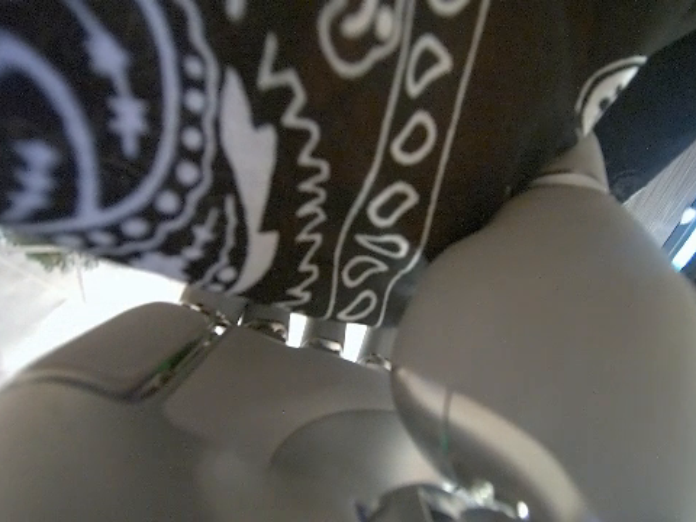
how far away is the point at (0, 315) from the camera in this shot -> 33.9 cm
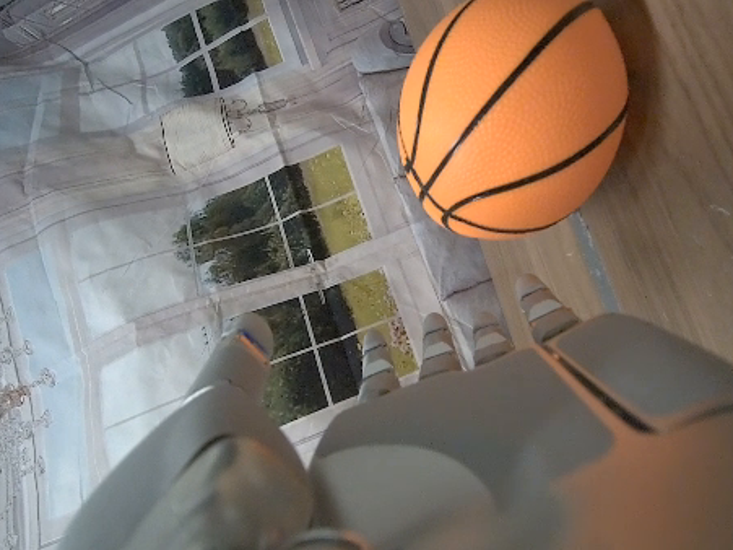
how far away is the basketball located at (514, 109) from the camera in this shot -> 14.4 cm
